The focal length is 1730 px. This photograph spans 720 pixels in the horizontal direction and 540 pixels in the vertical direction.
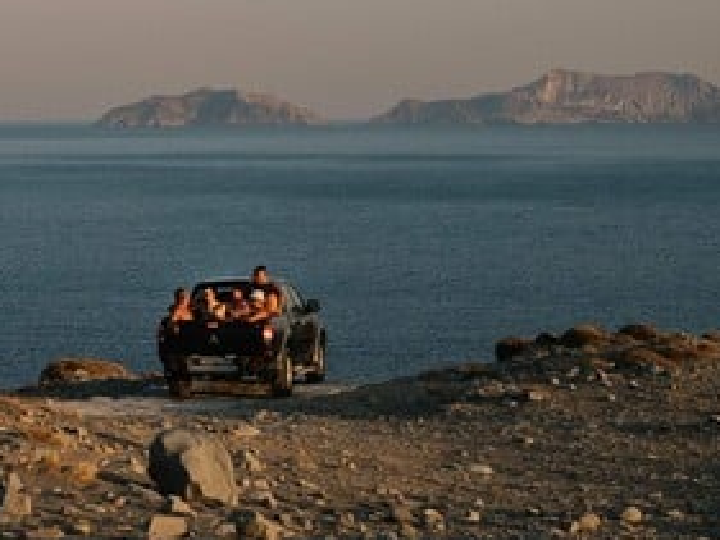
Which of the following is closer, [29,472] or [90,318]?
[29,472]

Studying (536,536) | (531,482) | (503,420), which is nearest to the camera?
(536,536)

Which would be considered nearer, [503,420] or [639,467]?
[639,467]

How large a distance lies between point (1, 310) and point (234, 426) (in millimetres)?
50687

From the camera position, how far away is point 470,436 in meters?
21.2

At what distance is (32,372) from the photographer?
52.1 m

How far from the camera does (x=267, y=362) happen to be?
26.0 meters

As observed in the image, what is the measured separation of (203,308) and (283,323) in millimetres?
1289

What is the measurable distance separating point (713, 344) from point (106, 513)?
18501 millimetres

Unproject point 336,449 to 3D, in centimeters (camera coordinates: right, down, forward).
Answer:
(-25, 192, 1865)

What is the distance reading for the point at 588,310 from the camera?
7165 cm

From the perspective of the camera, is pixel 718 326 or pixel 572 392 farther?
pixel 718 326

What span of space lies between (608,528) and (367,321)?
5272 cm

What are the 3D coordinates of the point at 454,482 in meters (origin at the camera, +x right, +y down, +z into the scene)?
(0.90, 2.04, 16.82)

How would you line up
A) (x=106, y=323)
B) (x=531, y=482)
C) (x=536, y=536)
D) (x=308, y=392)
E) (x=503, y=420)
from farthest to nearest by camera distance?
(x=106, y=323) → (x=308, y=392) → (x=503, y=420) → (x=531, y=482) → (x=536, y=536)

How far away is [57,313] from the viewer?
68.5 metres

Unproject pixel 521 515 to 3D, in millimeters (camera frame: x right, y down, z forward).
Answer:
(1342, 2053, 14706)

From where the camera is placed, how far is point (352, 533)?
43.0 feet

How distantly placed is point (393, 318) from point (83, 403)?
140 ft

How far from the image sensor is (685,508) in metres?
15.8

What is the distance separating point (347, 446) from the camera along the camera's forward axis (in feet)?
62.6

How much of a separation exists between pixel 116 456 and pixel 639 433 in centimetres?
766

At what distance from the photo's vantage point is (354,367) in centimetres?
5318
